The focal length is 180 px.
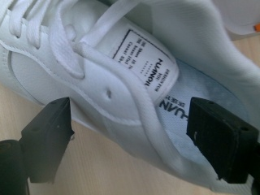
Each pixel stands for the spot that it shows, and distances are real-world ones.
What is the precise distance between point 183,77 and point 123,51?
54 millimetres

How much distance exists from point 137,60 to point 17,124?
0.406 feet

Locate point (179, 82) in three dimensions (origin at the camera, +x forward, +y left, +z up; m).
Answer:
(0.141, -0.038, 0.012)

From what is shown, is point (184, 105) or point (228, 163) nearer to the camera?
point (228, 163)

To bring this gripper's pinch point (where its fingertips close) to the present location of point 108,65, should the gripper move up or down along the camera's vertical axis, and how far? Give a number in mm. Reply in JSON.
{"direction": "up", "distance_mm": 24}

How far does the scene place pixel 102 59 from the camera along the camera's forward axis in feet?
0.32

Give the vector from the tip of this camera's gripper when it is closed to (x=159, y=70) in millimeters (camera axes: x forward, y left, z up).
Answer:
(10, -22, 25)

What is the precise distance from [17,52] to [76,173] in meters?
0.11

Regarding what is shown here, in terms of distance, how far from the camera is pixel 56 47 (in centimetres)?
9.9

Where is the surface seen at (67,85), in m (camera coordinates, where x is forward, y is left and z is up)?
(0.099, 0.036, 0.007)

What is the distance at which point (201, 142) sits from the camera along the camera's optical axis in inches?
3.65

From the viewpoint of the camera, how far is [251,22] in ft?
0.64

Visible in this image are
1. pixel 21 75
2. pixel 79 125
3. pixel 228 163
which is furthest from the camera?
pixel 79 125

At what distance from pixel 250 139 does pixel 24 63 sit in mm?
131

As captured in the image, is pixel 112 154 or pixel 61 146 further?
pixel 112 154

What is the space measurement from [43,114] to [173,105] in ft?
0.31

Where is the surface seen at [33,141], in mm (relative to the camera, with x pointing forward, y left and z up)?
(63, 36, -17)

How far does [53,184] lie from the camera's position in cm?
15.3

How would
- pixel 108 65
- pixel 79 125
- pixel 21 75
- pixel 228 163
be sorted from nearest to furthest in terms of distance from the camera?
1. pixel 228 163
2. pixel 108 65
3. pixel 21 75
4. pixel 79 125

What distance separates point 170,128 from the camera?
0.13m

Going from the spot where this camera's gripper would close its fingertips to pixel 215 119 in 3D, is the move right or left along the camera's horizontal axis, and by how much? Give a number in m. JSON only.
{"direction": "right", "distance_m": 0.039}

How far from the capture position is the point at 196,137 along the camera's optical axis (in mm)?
97

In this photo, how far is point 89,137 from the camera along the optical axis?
0.16m

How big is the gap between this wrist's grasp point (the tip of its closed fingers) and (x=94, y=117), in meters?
0.02

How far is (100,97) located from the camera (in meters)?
0.10

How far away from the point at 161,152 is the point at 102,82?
5.4cm

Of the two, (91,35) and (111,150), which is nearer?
(91,35)
